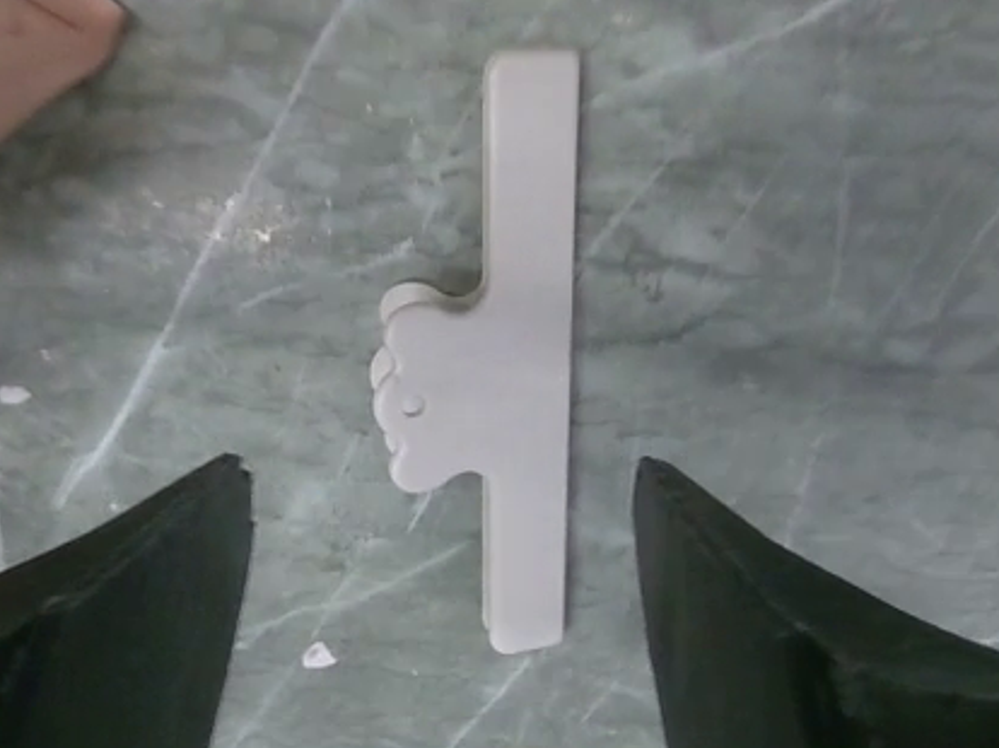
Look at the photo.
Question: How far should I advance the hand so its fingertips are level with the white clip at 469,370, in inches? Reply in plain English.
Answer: Along the gripper's pointing direction, the white clip at 469,370 lies ahead of the fingertips by 2.1 inches.

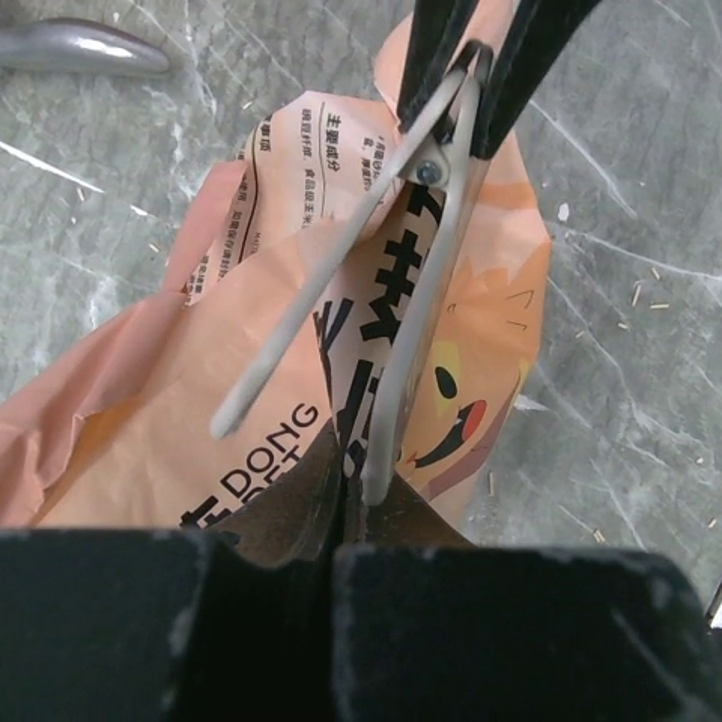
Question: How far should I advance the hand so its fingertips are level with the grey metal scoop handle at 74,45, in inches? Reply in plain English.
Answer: Along the gripper's pointing direction, the grey metal scoop handle at 74,45 lies ahead of the fingertips by 6.3 inches.

